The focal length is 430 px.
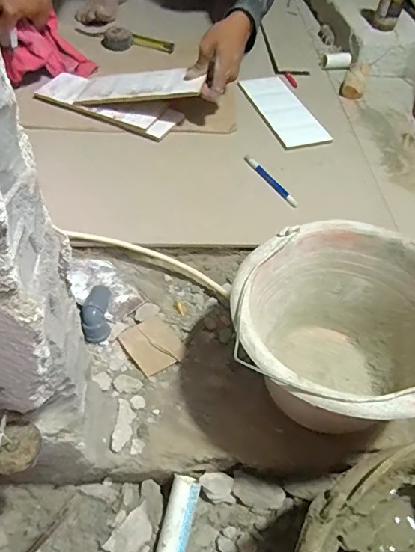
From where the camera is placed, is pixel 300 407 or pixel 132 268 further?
pixel 132 268

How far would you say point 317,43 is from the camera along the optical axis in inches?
42.90

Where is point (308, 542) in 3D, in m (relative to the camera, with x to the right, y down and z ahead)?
(0.081, 0.215, 0.349)

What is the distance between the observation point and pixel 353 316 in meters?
0.589

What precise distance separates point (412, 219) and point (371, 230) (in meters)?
0.241

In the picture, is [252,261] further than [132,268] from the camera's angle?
No

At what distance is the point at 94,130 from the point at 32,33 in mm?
233

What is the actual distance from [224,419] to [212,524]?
12.4cm

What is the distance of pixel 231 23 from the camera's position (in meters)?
0.740

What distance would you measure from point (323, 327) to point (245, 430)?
0.637 ft

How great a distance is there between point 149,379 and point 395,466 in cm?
29.4

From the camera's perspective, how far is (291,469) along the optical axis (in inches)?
20.57

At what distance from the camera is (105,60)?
107.7 cm

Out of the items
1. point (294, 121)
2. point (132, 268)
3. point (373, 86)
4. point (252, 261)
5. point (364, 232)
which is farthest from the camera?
point (373, 86)

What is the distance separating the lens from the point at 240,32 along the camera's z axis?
0.747m

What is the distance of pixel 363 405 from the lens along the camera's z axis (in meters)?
0.367

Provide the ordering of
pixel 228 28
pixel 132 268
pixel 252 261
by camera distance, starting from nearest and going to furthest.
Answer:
pixel 252 261 → pixel 132 268 → pixel 228 28

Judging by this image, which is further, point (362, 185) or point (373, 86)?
point (373, 86)

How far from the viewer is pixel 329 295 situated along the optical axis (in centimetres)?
58.8

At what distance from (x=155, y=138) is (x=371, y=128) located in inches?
17.34

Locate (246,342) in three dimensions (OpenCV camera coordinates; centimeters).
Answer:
(3.7, 6.3, 40.8)

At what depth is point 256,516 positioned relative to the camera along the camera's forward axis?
52.1 centimetres

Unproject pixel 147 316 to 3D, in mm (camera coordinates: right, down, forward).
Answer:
(-84, 57, 612)
